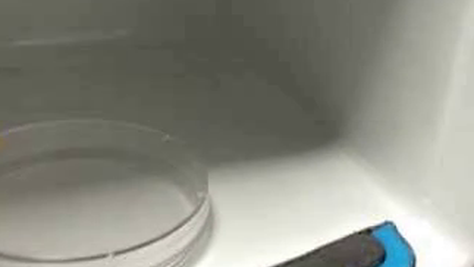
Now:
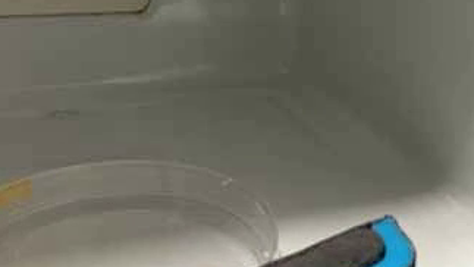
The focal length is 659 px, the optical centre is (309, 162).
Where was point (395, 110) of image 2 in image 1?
[300, 77]
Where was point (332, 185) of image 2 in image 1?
[248, 139]
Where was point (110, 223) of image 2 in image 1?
[71, 171]
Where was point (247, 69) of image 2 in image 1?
[171, 31]
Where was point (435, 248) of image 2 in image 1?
[328, 191]
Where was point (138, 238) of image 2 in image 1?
[96, 182]
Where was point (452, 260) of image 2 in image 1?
[339, 198]
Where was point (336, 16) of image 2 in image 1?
out of view
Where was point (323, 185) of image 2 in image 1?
[241, 139]
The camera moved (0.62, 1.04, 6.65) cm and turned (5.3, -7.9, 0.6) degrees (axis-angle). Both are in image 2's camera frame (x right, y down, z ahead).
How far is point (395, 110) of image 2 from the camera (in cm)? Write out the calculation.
Same point in image 1: (300, 77)
Lens distortion: small
With the camera's turn undone = (300, 77) rotated by (-5.3, 7.9, -0.6) degrees = (390, 138)
Shift in y = 138 - 110 = 28 px
Pixels from centre = 138 - 162 = -24 px
Depth = (focal length * move down - pixels from centre * move ahead) / shift = (659 * 1.04 - (-24) * 6.65) / 28 = (685.36 - (-159.6)) / 28 = 844.96 / 28 = 30.2 cm
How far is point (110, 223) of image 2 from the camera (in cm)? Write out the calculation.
Same point in image 1: (71, 171)
Lens distortion: small
With the camera's turn undone = (71, 171) rotated by (-5.3, 7.9, -0.6) degrees = (169, 233)
Shift in x = 169 - 110 = 59 px
Pixels from centre = 169 - 309 = -140 px
Depth = (focal length * move right - pixels from centre * move ahead) / shift = (659 * 0.62 - (-140) * 6.65) / 59 = (408.58 - (-931)) / 59 = 1339.58 / 59 = 22.7 cm
